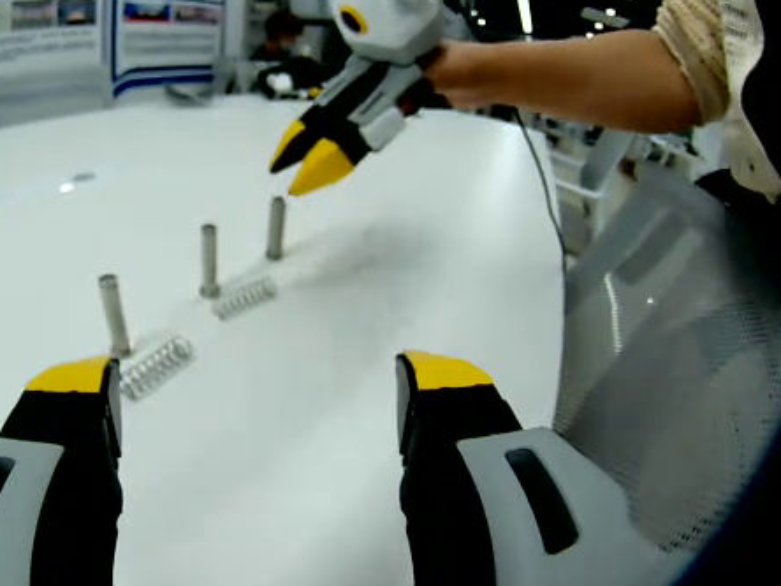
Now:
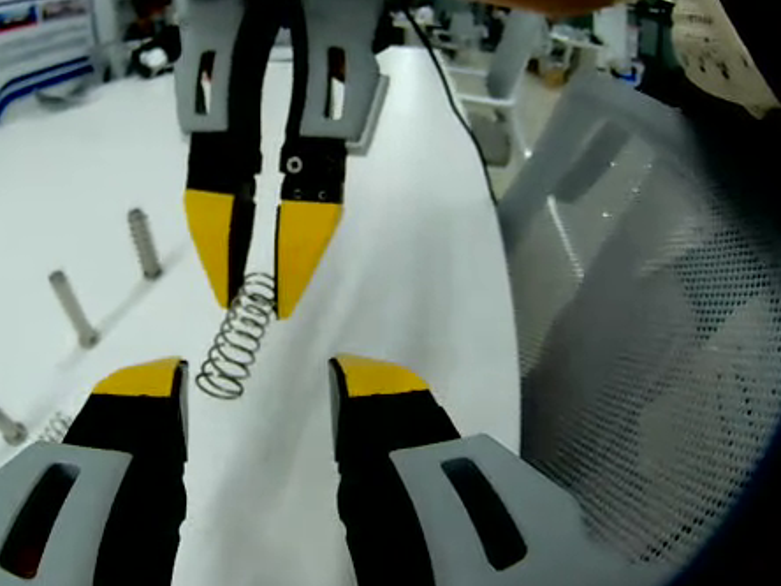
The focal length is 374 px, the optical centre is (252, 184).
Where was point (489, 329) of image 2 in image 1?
[538, 360]
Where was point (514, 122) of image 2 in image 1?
[598, 215]
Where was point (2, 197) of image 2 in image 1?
[129, 166]
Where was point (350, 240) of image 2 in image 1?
[441, 269]
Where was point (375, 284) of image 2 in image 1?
[455, 305]
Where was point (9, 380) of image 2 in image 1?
[125, 307]
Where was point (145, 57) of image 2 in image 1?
[272, 79]
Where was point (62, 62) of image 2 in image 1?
[186, 64]
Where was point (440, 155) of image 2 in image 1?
[526, 223]
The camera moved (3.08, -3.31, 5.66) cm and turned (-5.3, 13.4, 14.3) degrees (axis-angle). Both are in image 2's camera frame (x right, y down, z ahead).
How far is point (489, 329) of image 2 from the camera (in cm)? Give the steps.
Same point in image 1: (538, 360)
Lens distortion: too large to triangulate
Estimated depth ~ 18.9 cm
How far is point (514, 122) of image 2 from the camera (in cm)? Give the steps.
Same point in image 1: (598, 215)
Lens distortion: too large to triangulate
Estimated depth ~ 91.3 cm
